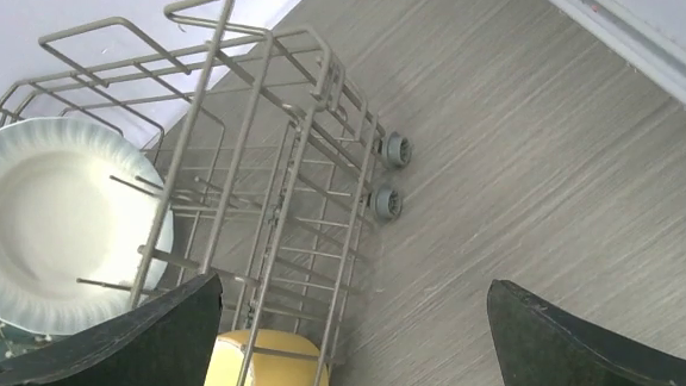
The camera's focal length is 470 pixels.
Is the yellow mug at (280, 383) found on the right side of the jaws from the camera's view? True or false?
False.
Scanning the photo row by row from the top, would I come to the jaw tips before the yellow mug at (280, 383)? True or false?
True.
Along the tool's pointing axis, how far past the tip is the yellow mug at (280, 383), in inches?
1.9 inches.
